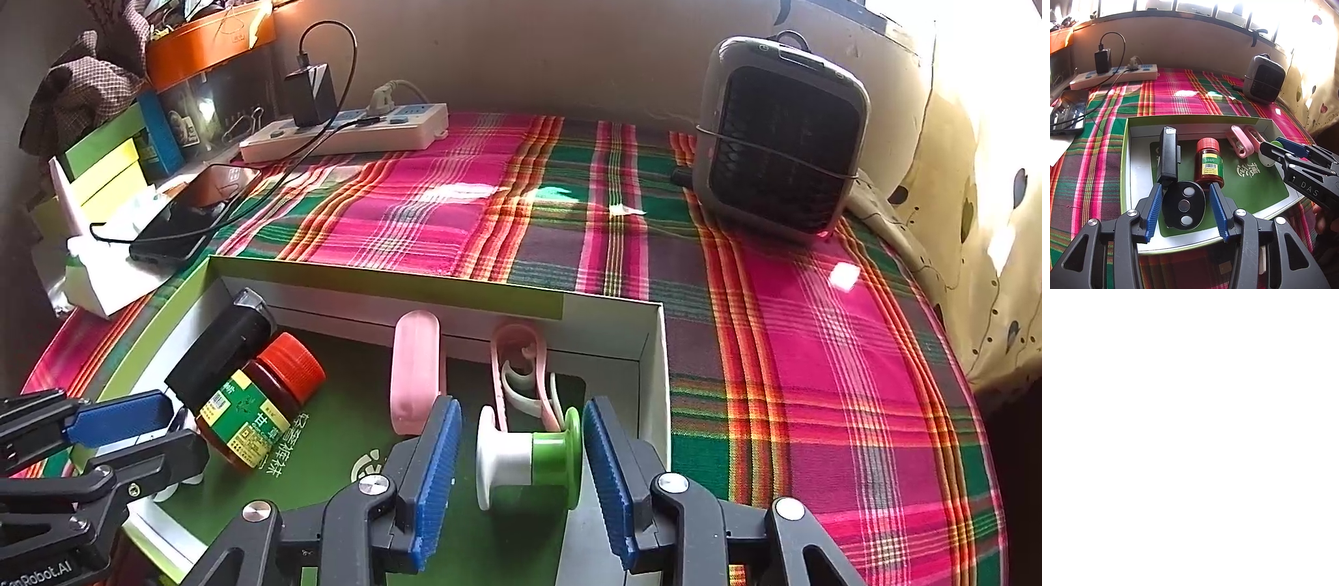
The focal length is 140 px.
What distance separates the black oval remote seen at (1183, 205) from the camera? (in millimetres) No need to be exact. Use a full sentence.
The black oval remote seen at (1183, 205) has a depth from the camera of 108 mm.
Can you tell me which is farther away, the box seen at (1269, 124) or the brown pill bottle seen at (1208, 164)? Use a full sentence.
Between the box seen at (1269, 124) and the brown pill bottle seen at (1208, 164), the more distant from the lens is the box.
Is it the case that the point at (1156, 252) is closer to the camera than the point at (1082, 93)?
yep
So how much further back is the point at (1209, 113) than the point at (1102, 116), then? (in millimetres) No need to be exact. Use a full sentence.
The additional distance from the camera to the point at (1209, 113), beyond the point at (1102, 116), is 61 mm.
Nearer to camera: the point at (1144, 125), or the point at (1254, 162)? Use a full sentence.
Comparing the point at (1144, 125) and the point at (1254, 162), the smaller distance from the camera belongs to the point at (1144, 125).
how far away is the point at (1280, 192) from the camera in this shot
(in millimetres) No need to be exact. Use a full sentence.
From the lens, the point at (1280, 192) is about 163 mm away.
